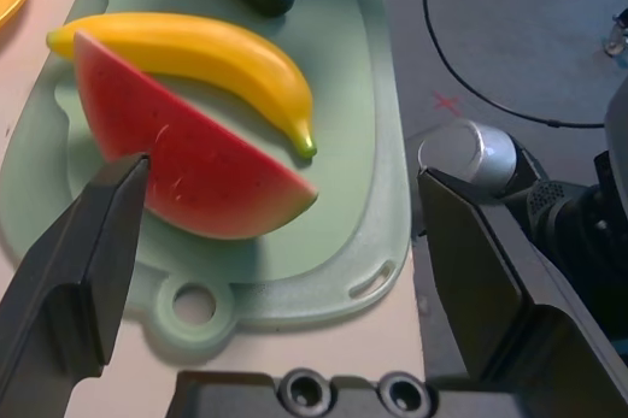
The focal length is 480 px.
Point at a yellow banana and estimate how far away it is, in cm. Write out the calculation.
Position in the image: (211, 51)
Edge pixels: (90, 16), (311, 108)
Size in the image = √((311 - 90)² + (108 - 16)²) = 239 px
Actual size ≈ 12.3 cm
Distance from the camera = focal length · actual size / size in the image = 480 · 12.3 / 239 = 24.7 cm
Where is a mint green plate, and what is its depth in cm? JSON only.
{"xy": [312, 271], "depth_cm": 21.3}
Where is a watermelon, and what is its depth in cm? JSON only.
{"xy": [216, 187], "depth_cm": 18.1}
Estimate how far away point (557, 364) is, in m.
0.077
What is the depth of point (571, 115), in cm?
149.6
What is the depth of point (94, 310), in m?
0.082
